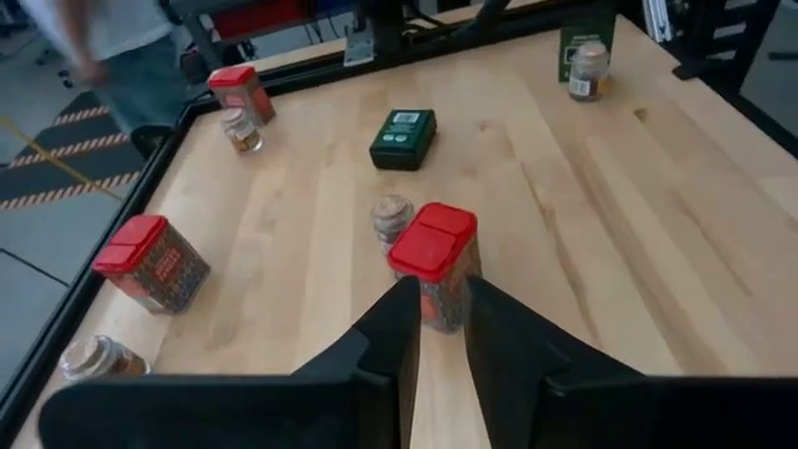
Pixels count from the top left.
What is the fingertip distance to the red tin @ (433, 256)?
about 16.6 cm
